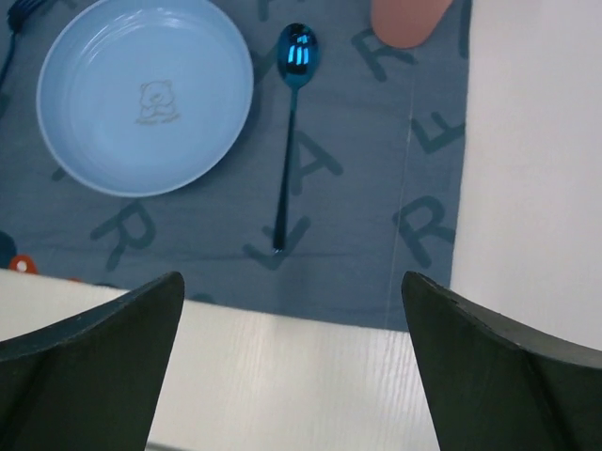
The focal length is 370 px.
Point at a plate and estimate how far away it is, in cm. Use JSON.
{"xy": [145, 84], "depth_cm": 35.2}
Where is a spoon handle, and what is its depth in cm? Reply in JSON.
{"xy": [278, 243], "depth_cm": 32.6}
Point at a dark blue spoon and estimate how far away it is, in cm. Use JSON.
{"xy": [297, 56], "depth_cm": 33.0}
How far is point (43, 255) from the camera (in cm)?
33.6
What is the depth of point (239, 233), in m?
0.329
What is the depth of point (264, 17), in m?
0.358
